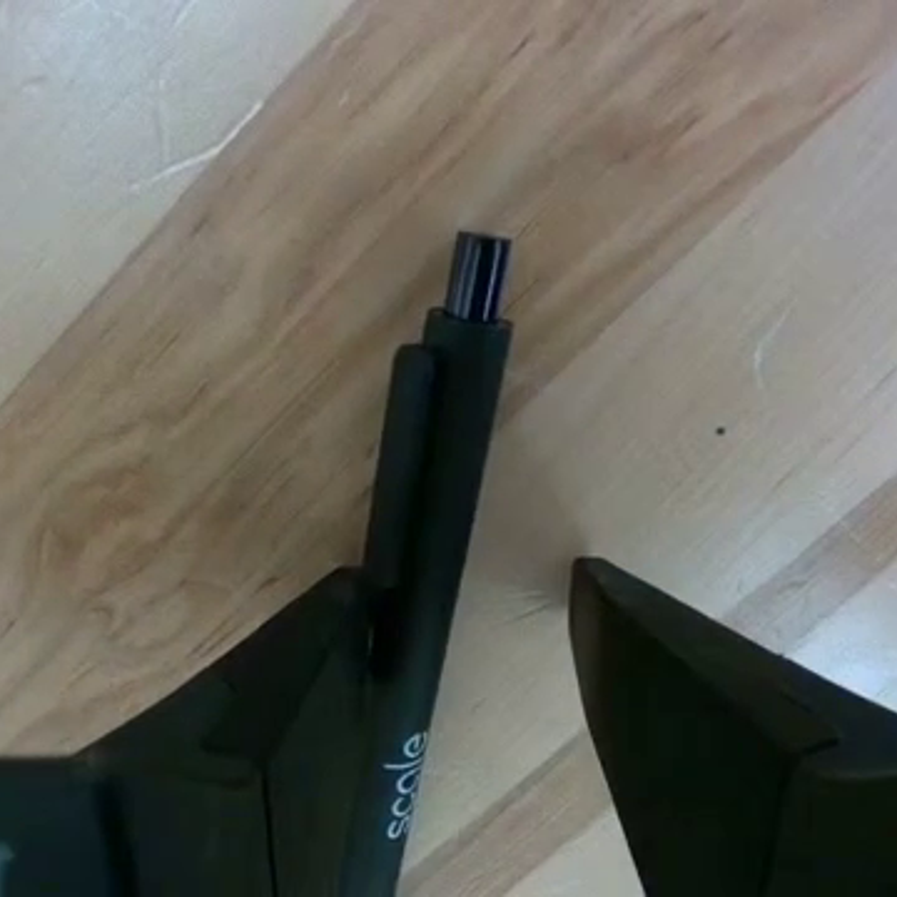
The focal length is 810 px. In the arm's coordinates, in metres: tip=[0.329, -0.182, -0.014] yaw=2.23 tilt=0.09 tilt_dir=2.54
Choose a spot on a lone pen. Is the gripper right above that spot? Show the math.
Lone pen: at (429, 524)
Where the gripper would land: (461, 597)
Gap right in the image ≈ -0.006 m
Gap up in the image ≈ 0.015 m
Image right, in the arm's axes = (cos(yaw), sin(yaw)) = (cos(2.23), sin(2.23)) = (-0.612, 0.790)
Image up, in the arm's axes = (-sin(yaw), cos(yaw)) = (-0.790, -0.612)
Move = gap right × image right + gap up × image up = -0.006 × (-0.612, 0.790) + 0.015 × (-0.790, -0.612) = (-0.008, -0.014) m
Target = tip + move = (0.329, -0.182) + (-0.008, -0.014) = (0.321, -0.196) m
Distance to move = √((-0.008)² + (-0.014)²) = 0.016 m
Lined up (within 0.02 m)? 0.016 < 0.02, so yes
